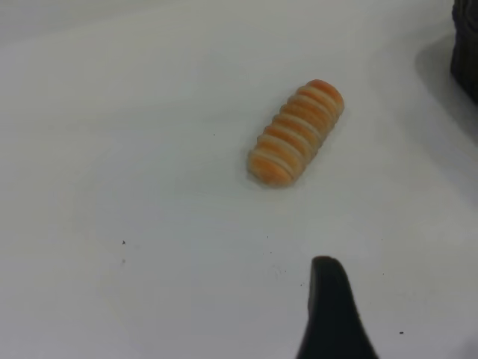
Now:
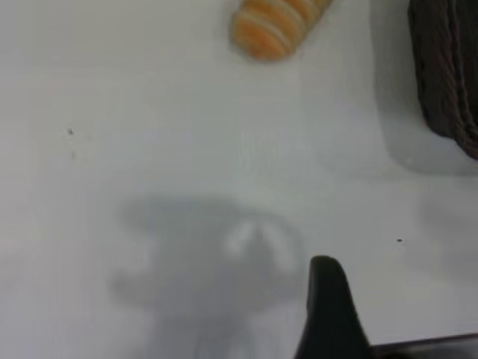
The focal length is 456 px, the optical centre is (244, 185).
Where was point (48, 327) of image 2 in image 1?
out of view
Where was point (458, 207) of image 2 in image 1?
[451, 304]
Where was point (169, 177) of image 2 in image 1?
[198, 279]
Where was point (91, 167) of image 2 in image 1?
[134, 272]
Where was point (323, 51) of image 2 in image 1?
[320, 179]
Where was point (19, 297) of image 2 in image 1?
out of view
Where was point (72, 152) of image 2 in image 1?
[120, 259]
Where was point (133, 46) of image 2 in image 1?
[173, 179]
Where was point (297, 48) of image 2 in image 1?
[300, 177]
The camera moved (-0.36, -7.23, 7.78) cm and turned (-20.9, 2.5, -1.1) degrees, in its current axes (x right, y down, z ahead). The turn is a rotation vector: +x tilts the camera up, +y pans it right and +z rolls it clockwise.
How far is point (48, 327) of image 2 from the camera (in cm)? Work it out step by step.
In image 1: out of view, so can't triangulate
Depth ≈ 38.3 cm
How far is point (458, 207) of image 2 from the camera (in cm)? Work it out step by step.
In image 1: (451, 304)
Lens distortion: small
With the camera's turn undone = (451, 304) rotated by (20.9, -2.5, 1.1) degrees = (421, 138)
Disparity in y = 138 - 207 = -69 px
Pixels from centre = 138 - 185 = -47 px
Depth = (focal length · move down - pixels from centre · move ahead) / disparity = (456 · (-7.23) - (-47) · 7.78) / (-69) = (-3296.88 - (-365.66)) / (-69) = -2931.22 / (-69) = 42.5 cm
